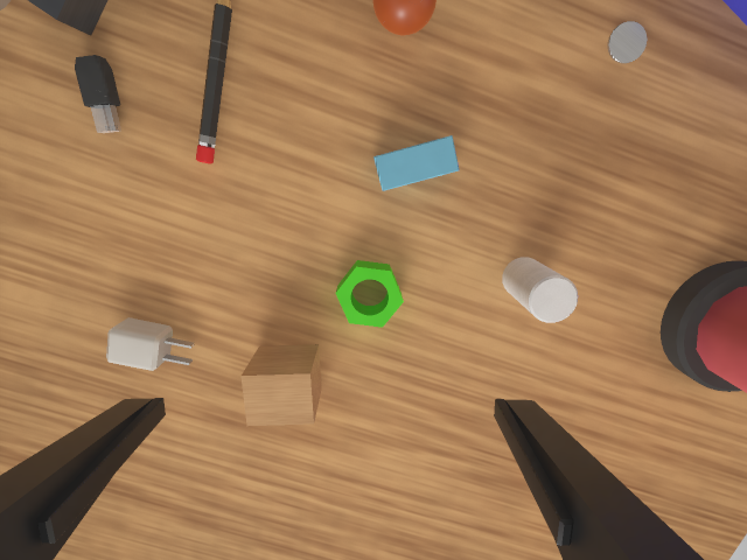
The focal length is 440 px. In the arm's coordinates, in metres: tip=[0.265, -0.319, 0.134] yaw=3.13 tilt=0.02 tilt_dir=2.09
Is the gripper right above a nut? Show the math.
Nut: at (369, 312)
Going straight down, the gripper lands at: (356, 245)
Offset right in the picture ≈ 0.008 m
Offset up in the picture ≈ -0.043 m
Picture right, in the arm's axes = (cos(yaw), sin(yaw)) = (cos(3.13), sin(3.13)) = (-1.000, 0.012)
Picture up, in the arm's axes = (-sin(yaw), cos(yaw)) = (-0.012, -1.000)
Move = offset right · picture right + offset up · picture up = 0.008 · (-1.000, 0.012) + (-0.043) · (-0.012, -1.000) = (-0.007, 0.043) m
Target = tip + move = (0.265, -0.319) + (-0.007, 0.043) = (0.258, -0.276) m
Distance to move = √((-0.007)² + 0.043²) = 0.044 m
Lined up (within 0.02 m)? 0.044 ≥ 0.02, so no
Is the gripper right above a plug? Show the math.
Plug: at (142, 344)
Going straight down, the gripper lands at: (356, 245)
Offset right in the picture ≈ -0.139 m
Offset up in the picture ≈ -0.061 m
Picture right, in the arm's axes = (cos(yaw), sin(yaw)) = (cos(3.13), sin(3.13)) = (-1.000, 0.012)
Picture up, in the arm's axes = (-sin(yaw), cos(yaw)) = (-0.012, -1.000)
Move = offset right · picture right + offset up · picture up = -0.139 · (-1.000, 0.012) + (-0.061) · (-0.012, -1.000) = (0.140, 0.059) m
Target = tip + move = (0.265, -0.319) + (0.140, 0.059) = (0.405, -0.260) m
Distance to move = √(0.140² + 0.059²) = 0.152 m
Lined up (within 0.02 m)? 0.152 ≥ 0.02, so no
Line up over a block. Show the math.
Block: at (417, 163)
Going straight down, the gripper lands at: (356, 245)
Offset right in the picture ≈ 0.036 m
Offset up in the picture ≈ 0.053 m
Picture right, in the arm's axes = (cos(yaw), sin(yaw)) = (cos(3.13), sin(3.13)) = (-1.000, 0.012)
Picture up, in the arm's axes = (-sin(yaw), cos(yaw)) = (-0.012, -1.000)
Move = offset right · picture right + offset up · picture up = 0.036 · (-1.000, 0.012) + 0.053 · (-0.012, -1.000) = (-0.037, -0.053) m
Target = tip + move = (0.265, -0.319) + (-0.037, -0.053) = (0.228, -0.372) m
Distance to move = √((-0.037)² + (-0.053)²) = 0.065 m
Lined up already (within 0.02 m)? 0.065 ≥ 0.02, so no
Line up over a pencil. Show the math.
Pencil: at (214, 81)
Going straight down, the gripper lands at: (356, 245)
Offset right in the picture ≈ -0.084 m
Offset up in the picture ≈ 0.101 m
Picture right, in the arm's axes = (cos(yaw), sin(yaw)) = (cos(3.13), sin(3.13)) = (-1.000, 0.012)
Picture up, in the arm's axes = (-sin(yaw), cos(yaw)) = (-0.012, -1.000)
Move = offset right · picture right + offset up · picture up = -0.084 · (-1.000, 0.012) + 0.101 · (-0.012, -1.000) = (0.083, -0.102) m
Target = tip + move = (0.265, -0.319) + (0.083, -0.102) = (0.348, -0.421) m
Distance to move = √(0.083² + (-0.102)²) = 0.132 m
Lined up already (within 0.02 m)? 0.132 ≥ 0.02, so no
